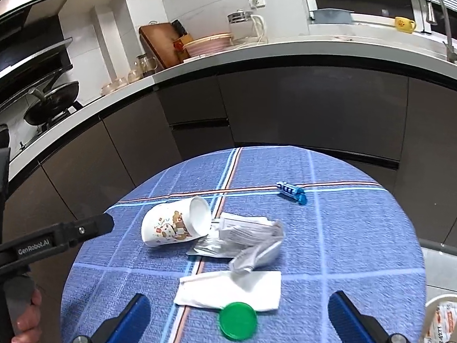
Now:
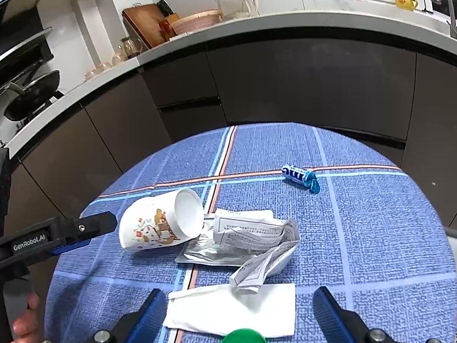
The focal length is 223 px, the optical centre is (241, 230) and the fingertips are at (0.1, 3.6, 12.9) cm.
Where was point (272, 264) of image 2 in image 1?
[260, 253]
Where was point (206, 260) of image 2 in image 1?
[211, 253]
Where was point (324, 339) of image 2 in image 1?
[302, 315]
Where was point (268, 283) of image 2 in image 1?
[259, 271]
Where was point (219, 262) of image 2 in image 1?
[222, 255]
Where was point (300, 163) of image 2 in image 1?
[292, 181]
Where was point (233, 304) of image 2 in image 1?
[231, 285]
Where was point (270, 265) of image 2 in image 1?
[260, 252]
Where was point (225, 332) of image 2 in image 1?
[223, 306]
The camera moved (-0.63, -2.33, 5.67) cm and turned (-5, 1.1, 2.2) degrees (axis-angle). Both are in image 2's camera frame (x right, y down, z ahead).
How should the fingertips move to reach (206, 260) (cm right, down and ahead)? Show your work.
Same point in image 1: (211, 253)
Lens distortion: small
Without the rotation = (211, 253) rotated by (5, -1.1, -2.2) degrees = (207, 235)
Parallax in y = 235 - 260 = -25 px
Pixels from centre = 235 - 230 = 5 px
Depth = (focal length · move down - pixels from centre · move ahead) / parallax = (223 · (-2.33) - 5 · 5.67) / (-25) = (-519.59 - 28.35) / (-25) = -547.94 / (-25) = 21.9 cm
Right of the camera = (x - centre x) · depth / focal length = (206 - 241) · 21.9 / 223 = -3.4 cm
Down from the camera = (y - centre y) · depth / focal length = (260 - 230) · 21.9 / 223 = 2.9 cm
Offset = (right, down, depth) - fingertips = (-3.4, 2.9, 21.9) - (0.1, 3.6, 12.9) = (-3.5, -0.7, 9.0) cm
Would the fingertips close on that exact spot? no
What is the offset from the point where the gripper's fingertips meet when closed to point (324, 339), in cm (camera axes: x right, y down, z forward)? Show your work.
Same point in image 1: (302, 315)
Lens distortion: too large to triangulate
Depth ≈ 15.0 cm
Right of the camera ≈ 6.4 cm
Down from the camera ≈ 8.4 cm
Offset = (right, down, depth) - fingertips = (6.4, 8.4, 15.0) - (0.1, 3.6, 12.9) = (6.3, 4.8, 2.1) cm
Would the fingertips close on that exact spot? no
